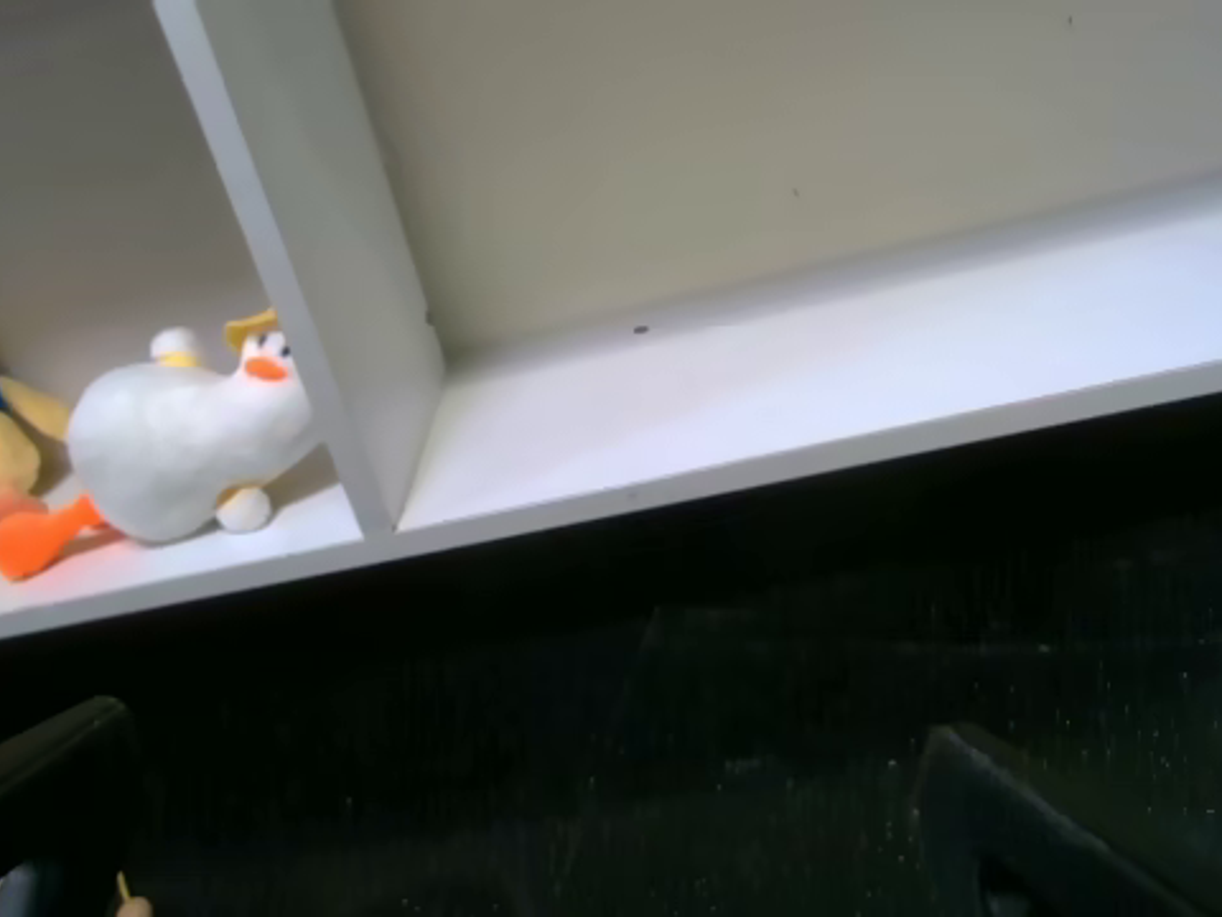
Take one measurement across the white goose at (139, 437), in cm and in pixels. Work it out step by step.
Real size ≈ 7.5 cm
Edges: (125, 367), (161, 542)
Size in the image = √((161 − 125)² + (542 − 367)²) = 179 px
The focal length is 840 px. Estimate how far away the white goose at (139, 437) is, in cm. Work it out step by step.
Depth = focal length × real size / size in the image = 840 × 7.5 / 179 = 35.2 cm
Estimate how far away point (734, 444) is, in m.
0.319
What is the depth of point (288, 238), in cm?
28.2
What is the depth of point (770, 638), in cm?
34.5
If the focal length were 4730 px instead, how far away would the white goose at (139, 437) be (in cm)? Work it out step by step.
Depth = focal length × real size / size in the image = 4730 × 7.5 / 179 = 198.2 cm
